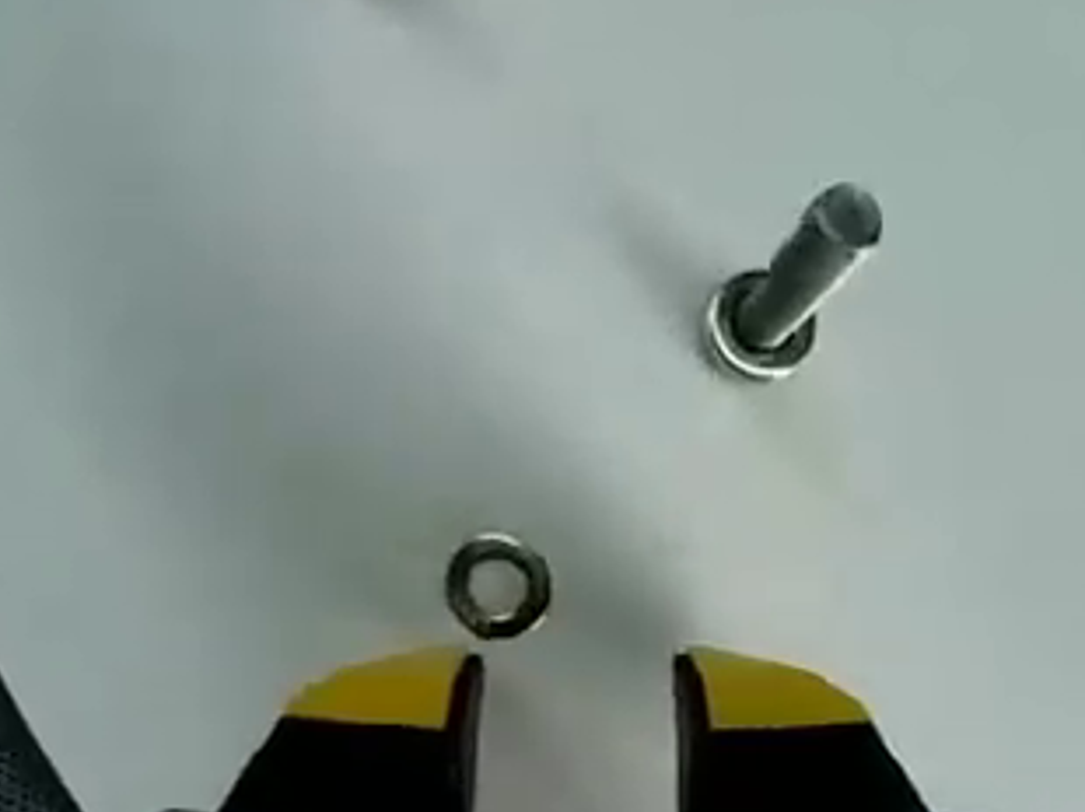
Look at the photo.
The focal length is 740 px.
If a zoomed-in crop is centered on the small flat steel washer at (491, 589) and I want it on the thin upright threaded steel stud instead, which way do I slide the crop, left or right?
right

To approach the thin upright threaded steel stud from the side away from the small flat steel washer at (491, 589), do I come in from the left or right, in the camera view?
right

